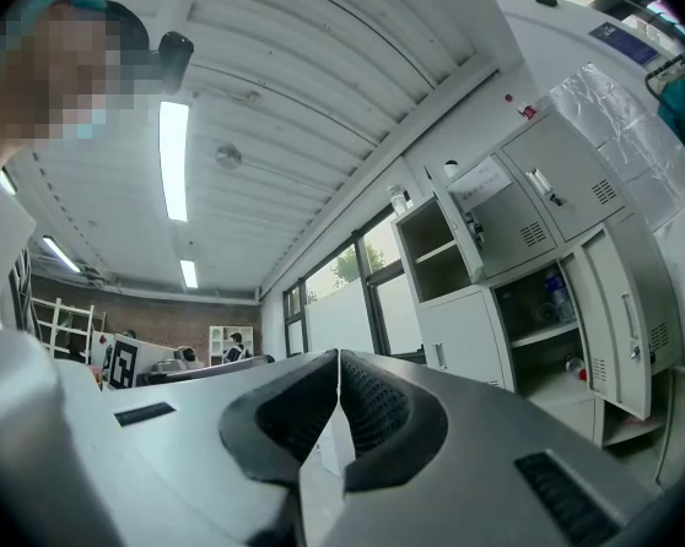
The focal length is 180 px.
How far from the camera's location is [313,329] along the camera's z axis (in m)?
2.997

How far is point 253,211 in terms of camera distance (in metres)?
2.079

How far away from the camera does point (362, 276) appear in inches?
81.05

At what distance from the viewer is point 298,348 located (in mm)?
3369

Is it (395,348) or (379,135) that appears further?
(395,348)

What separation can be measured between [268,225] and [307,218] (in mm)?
549

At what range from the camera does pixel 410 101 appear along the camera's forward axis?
3.655ft

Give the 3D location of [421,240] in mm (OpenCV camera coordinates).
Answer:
(451, -183, 998)

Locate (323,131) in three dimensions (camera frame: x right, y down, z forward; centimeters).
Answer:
(-16.1, -120.2, 132.5)

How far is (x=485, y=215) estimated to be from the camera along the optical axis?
562 millimetres

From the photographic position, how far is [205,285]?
3862mm

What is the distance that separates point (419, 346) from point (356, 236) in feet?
4.660

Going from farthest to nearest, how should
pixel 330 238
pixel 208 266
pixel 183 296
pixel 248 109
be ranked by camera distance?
1. pixel 183 296
2. pixel 208 266
3. pixel 330 238
4. pixel 248 109

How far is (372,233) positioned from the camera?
214.4 cm

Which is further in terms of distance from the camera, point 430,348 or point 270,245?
point 270,245

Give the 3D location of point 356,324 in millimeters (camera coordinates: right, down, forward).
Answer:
(168, 609, 2171)

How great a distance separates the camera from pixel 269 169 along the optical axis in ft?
5.212

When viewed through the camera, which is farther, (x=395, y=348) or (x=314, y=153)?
(x=395, y=348)

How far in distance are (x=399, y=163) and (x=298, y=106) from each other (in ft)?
3.166

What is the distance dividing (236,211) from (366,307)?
75.40 inches

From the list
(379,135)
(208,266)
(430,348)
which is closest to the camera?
(430,348)

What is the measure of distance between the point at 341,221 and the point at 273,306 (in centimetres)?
271.3

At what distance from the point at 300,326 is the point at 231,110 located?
3.285m
